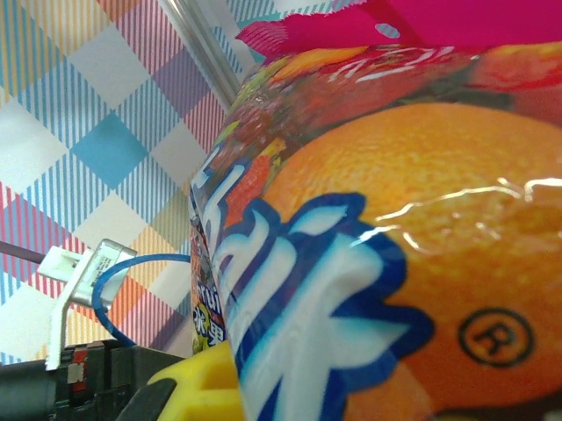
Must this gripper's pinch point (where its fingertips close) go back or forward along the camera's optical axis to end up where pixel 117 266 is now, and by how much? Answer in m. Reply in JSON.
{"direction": "forward", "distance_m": 0.129}

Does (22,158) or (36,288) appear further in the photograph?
(36,288)

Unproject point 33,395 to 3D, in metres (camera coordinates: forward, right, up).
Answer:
(0.188, -0.133, -0.101)

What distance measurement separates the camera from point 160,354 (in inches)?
8.45

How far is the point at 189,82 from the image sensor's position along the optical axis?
0.613 metres

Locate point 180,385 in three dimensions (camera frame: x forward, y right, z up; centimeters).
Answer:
(6.1, -1.7, -3.1)

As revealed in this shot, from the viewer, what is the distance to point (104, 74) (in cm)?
50.2

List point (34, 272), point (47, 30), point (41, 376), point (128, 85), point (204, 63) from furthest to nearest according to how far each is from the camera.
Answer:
1. point (204, 63)
2. point (128, 85)
3. point (34, 272)
4. point (47, 30)
5. point (41, 376)

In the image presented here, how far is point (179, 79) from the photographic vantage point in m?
0.596

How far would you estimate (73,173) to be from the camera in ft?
1.624

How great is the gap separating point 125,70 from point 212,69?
15.9cm

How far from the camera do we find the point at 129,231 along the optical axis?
58.0 centimetres

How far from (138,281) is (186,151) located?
0.824 feet

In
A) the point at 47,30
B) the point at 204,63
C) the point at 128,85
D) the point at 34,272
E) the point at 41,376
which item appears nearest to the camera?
the point at 41,376

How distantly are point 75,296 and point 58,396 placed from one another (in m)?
0.054

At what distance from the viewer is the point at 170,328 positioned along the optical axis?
0.687 m

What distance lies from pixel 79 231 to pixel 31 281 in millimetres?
90

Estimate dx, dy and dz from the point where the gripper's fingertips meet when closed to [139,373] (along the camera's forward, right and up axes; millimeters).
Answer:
(113, -84, -62)

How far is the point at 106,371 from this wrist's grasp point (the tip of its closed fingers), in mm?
161

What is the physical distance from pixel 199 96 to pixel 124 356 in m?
0.525

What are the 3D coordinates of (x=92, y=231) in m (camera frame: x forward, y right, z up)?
(0.532, -0.286, -0.030)

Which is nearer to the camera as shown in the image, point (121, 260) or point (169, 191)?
point (121, 260)

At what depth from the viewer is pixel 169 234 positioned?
64.1cm

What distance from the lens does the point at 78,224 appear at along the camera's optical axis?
1.685ft

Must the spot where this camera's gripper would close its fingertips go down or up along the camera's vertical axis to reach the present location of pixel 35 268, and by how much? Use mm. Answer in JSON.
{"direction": "down", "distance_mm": 45}

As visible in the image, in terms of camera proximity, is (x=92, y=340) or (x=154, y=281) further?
(x=154, y=281)

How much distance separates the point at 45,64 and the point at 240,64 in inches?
11.82
